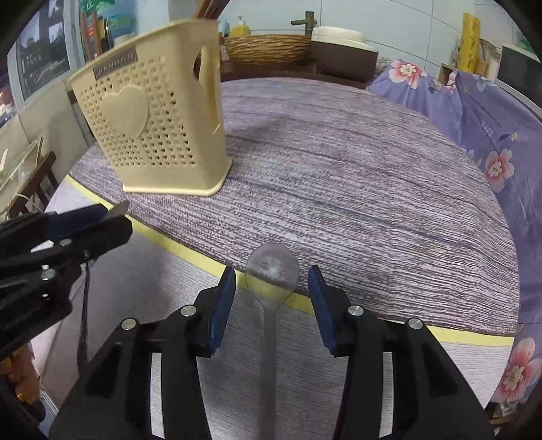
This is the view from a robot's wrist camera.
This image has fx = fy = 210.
farther from camera (the point at column 386, row 309 vs the point at column 292, row 141): The point at column 292, row 141
true distance the point at column 318, row 185 to the point at column 100, row 288: 0.23 metres
farther item, the point at column 100, row 288 vs the point at column 318, row 185: The point at column 318, row 185
the point at column 184, row 294 depth from viewpoint: 0.13 metres
nearer to lens (the point at column 274, row 254 / the point at column 401, row 92): The point at column 274, row 254
est. distance the point at column 184, row 294 to the point at column 274, row 254: 0.07 metres
